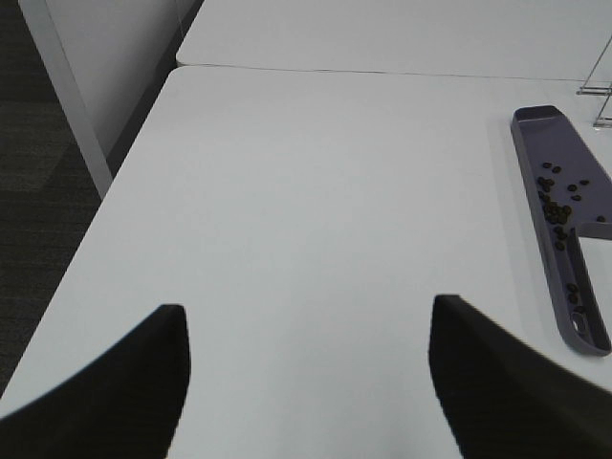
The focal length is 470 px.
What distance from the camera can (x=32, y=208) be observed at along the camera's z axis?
1.354 m

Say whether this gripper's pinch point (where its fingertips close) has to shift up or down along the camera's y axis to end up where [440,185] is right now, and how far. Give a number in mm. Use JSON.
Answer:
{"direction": "up", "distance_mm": 53}

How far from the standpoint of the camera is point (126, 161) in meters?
0.463

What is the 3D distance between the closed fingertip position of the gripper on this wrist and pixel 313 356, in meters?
0.212

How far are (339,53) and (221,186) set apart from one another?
26.1cm

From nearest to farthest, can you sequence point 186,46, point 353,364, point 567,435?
point 567,435
point 353,364
point 186,46

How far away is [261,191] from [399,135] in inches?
6.11

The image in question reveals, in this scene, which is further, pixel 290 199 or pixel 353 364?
pixel 290 199

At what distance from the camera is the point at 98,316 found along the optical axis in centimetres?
34.8

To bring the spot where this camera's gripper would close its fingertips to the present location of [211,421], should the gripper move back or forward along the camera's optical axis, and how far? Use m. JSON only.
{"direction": "forward", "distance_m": 0.178}

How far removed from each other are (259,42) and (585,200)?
410mm

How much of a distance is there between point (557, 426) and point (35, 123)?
1.832 metres

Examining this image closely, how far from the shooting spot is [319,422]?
29.3 cm

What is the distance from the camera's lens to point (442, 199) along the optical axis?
0.415 metres

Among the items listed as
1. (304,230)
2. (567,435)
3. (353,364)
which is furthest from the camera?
(304,230)

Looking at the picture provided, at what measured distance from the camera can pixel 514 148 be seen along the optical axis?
45.9 cm

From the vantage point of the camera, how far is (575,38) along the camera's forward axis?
607mm

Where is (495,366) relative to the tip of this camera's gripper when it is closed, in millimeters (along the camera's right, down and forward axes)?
(35, -3, -35)

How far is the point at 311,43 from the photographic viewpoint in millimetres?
601

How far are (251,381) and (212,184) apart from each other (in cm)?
18.9

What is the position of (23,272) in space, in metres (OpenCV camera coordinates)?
(-0.716, 0.162, 1.215)

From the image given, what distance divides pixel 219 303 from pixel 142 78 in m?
0.365

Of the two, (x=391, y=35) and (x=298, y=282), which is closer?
(x=298, y=282)

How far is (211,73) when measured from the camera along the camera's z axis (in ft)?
1.820

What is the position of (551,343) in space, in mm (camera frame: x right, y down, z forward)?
(168, 92, 323)

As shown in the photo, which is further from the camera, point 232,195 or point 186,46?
point 186,46

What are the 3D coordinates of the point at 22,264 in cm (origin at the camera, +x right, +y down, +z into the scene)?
(-72.8, 14.4, 123.1)
